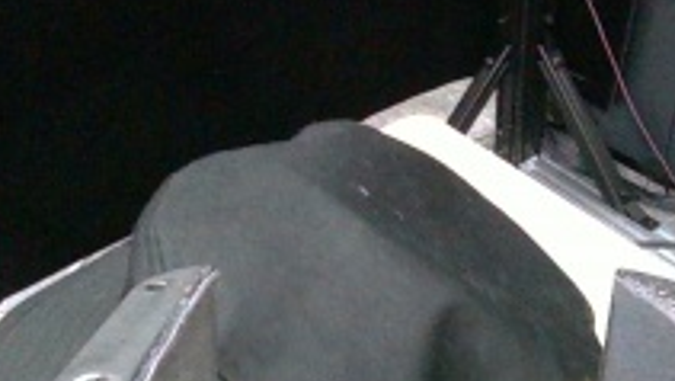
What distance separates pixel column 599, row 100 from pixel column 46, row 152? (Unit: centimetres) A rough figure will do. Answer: 111
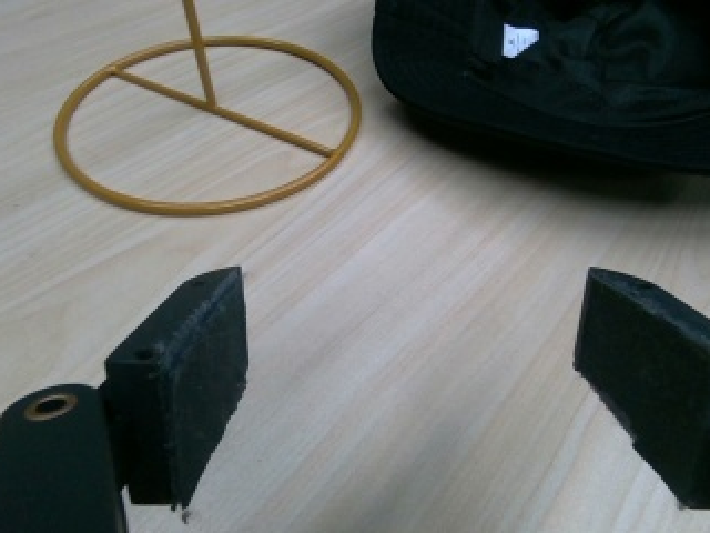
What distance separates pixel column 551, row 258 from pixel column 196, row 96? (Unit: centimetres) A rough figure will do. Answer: 21
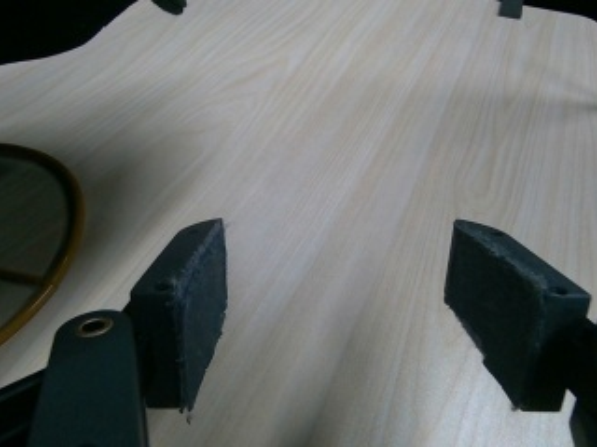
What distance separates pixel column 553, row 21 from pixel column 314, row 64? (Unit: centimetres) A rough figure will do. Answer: 25
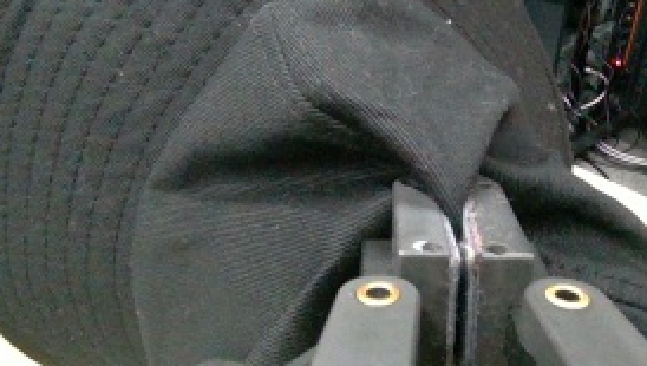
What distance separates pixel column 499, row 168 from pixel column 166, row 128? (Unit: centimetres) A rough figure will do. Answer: 8
